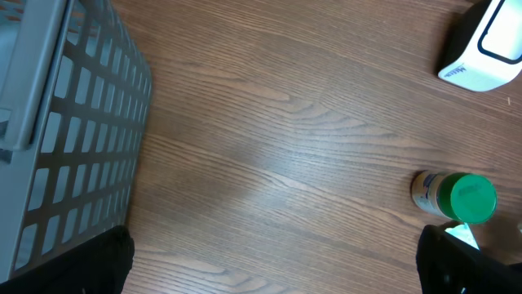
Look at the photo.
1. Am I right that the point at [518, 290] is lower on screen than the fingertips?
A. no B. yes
B
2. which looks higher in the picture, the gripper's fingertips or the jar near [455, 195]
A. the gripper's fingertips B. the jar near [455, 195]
B
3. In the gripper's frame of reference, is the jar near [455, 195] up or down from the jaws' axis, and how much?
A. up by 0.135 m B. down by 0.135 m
B
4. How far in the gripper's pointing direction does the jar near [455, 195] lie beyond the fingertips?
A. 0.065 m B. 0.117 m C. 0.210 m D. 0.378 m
C
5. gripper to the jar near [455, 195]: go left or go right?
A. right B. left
A
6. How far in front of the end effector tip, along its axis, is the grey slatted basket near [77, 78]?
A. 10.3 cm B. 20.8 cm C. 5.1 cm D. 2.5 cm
A
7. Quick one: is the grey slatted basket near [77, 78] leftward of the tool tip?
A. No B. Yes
B
